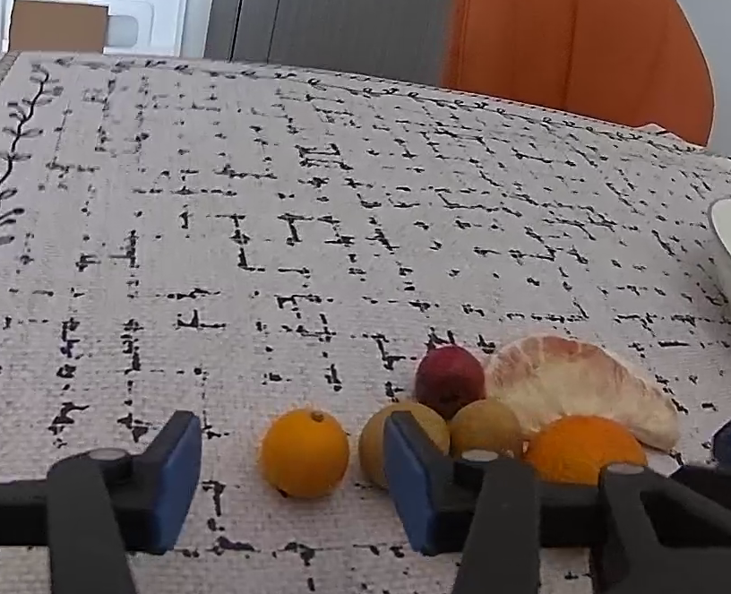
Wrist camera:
**Question:** I'd like to know the distance between point (250, 33) and point (12, 371). [cm] A rough figure will do. Say it as you would aloud.
**Answer:** One hundred fifty-seven centimetres

**Question:** For the log: distance between point (366, 190) and point (307, 248)? [cm] A rough figure will do. Say it as you would aloud.
**Answer:** Seven centimetres

**Question:** depth of point (366, 190)
[cm] A rough figure will do. Say it as you would aloud.
**Answer:** Thirty-four centimetres

**Question:** distance point (176, 355) and point (407, 550)
[cm] A rough figure will do. Say it as you would aloud.
**Answer:** Ten centimetres

